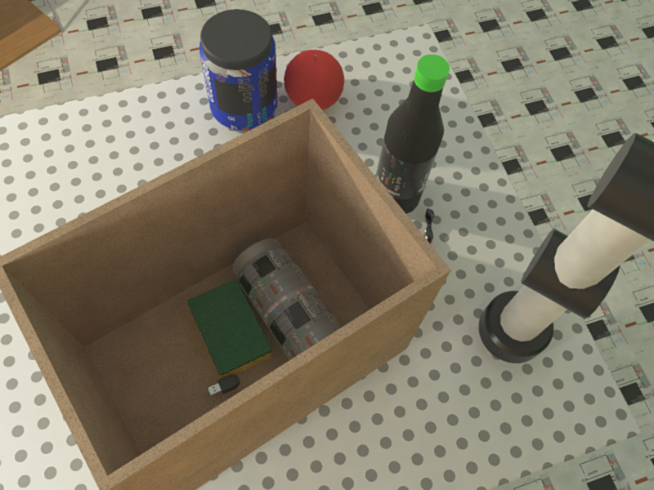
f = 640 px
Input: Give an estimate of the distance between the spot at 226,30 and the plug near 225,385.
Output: 0.394 metres
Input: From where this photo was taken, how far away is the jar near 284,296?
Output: 0.655 metres
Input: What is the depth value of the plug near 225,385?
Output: 0.663 metres
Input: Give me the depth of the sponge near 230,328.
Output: 0.676 metres
